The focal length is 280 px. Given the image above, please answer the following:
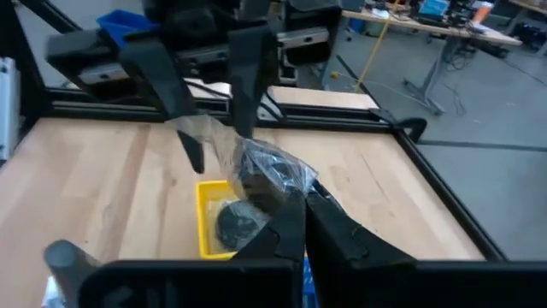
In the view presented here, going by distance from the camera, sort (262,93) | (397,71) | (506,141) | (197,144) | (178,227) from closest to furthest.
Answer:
1. (197,144)
2. (262,93)
3. (178,227)
4. (506,141)
5. (397,71)

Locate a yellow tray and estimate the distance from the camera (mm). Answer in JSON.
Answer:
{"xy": [205, 197], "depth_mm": 374}

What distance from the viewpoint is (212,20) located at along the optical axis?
170 mm

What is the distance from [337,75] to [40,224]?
3057mm

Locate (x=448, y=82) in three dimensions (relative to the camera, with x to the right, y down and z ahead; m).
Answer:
(2.205, -0.937, 3.496)

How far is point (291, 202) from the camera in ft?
0.307

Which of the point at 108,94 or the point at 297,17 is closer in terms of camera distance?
the point at 297,17

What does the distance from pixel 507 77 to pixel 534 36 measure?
0.717 m

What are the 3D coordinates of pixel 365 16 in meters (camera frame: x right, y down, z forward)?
(0.642, -0.988, 1.952)

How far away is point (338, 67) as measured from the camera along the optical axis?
10.731 ft

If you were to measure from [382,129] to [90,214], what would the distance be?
59.4 cm

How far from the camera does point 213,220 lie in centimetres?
36.3

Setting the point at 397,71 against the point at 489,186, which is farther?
the point at 397,71

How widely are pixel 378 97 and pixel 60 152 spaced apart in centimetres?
281.1

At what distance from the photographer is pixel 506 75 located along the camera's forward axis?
416.6cm

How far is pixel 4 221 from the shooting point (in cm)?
33.8

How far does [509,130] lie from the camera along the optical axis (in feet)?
9.140

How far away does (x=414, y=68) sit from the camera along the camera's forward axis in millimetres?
3658
